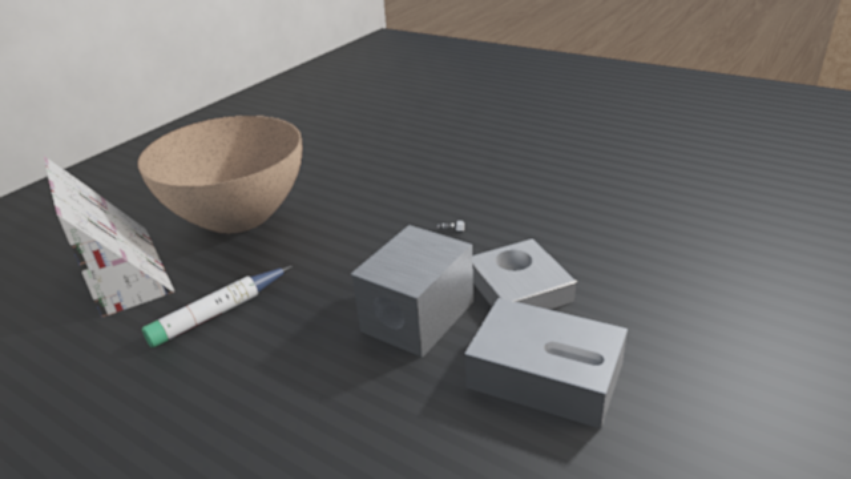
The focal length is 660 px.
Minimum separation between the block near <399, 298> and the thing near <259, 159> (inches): 6.0
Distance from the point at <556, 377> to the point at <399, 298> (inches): 5.0
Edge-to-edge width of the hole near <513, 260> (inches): 1.3
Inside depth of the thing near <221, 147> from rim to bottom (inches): 3.0
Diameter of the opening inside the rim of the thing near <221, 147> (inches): 6.2
